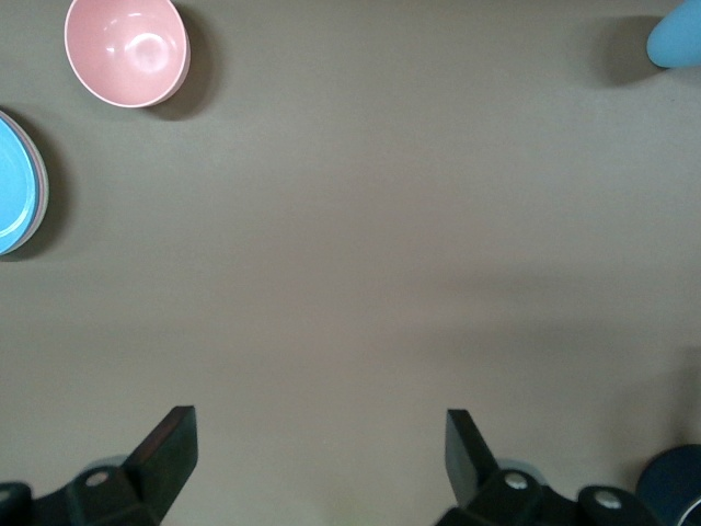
The point at (526, 57) sits 50.7 centimeters from the camera.
The point at (264, 355) is at a depth of 58.9 centimeters.
Between the point at (674, 26) and the point at (671, 210), the object deeper in the scene is the point at (671, 210).
The point at (50, 16) lies at roughly 51.2 centimeters from the camera.
The camera is separated from the point at (89, 48) by 48.6 centimeters.
The 3D distance between the point at (264, 355) and the point at (674, 26) comes to 61.9 centimeters.
From where the picture was taken, the point at (357, 366) is about 58.8 centimeters away.
Between the point at (89, 48) and the point at (50, 16), the distance is 8.5 centimeters.
